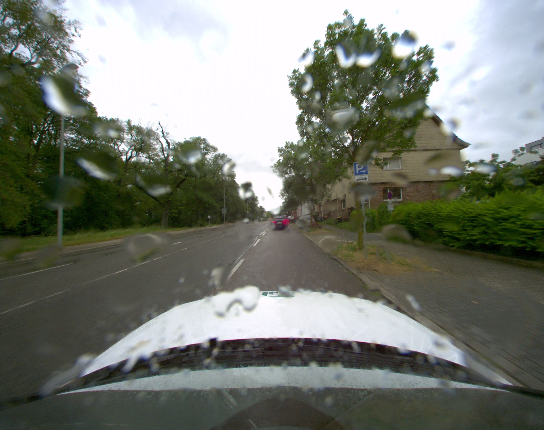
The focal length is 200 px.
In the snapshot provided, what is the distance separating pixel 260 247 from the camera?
9.98 meters

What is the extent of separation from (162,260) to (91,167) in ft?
120

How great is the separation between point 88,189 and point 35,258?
2862cm

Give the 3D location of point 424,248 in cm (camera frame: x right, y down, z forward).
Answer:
(555, 127, 762)

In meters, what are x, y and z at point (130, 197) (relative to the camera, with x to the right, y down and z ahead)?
(-26.34, -2.98, 36.87)

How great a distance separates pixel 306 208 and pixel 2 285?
2140 inches

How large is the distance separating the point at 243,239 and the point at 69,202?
108ft

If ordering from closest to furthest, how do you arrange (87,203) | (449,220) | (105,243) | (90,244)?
(449,220)
(90,244)
(105,243)
(87,203)

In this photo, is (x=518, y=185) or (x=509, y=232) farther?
(x=518, y=185)

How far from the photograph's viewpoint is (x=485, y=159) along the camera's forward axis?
16.2 m

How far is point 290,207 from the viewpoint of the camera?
46148 mm

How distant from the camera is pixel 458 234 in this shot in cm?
683

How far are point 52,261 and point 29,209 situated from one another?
244 inches

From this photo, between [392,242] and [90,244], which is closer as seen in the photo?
[392,242]

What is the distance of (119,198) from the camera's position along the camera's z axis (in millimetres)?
41609

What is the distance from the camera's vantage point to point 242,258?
288 inches

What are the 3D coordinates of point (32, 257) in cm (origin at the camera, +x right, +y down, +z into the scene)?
(-1097, 196, 918)

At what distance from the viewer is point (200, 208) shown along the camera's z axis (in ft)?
147

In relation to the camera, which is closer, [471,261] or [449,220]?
[471,261]

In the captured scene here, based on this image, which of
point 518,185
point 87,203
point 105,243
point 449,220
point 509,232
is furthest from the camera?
point 87,203

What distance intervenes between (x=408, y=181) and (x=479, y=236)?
13.6m

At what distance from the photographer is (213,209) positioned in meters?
47.1

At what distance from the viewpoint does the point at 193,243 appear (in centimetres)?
1202
